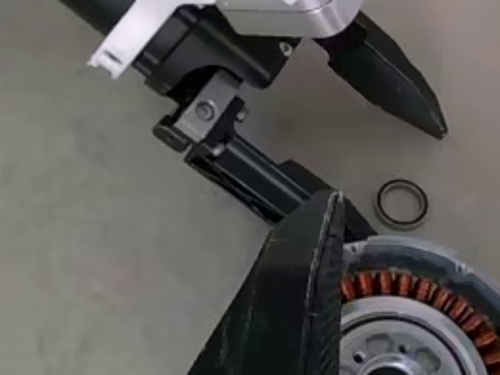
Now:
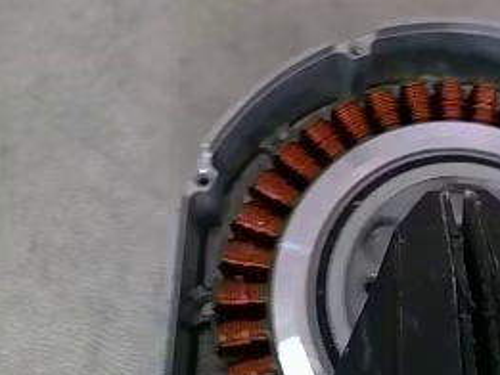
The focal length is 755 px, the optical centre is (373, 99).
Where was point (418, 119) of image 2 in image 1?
[383, 293]
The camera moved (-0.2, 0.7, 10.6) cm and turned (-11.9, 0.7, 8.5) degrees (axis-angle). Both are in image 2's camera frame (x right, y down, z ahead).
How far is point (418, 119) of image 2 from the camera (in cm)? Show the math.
Same point in image 1: (383, 293)
Lens distortion: small
Corrected for the turn = (383, 293) rotated by (11.9, -0.7, -8.5) degrees = (390, 130)
Shift in x = 390 - 418 = -28 px
Pixels from centre = 390 - 373 = 17 px
Depth = (focal length · move right - pixels from centre · move ahead) / shift = (755 · (-0.2) - 17 · 10.6) / (-28) = (-151 - 180.2) / (-28) = -331.2 / (-28) = 11.8 cm
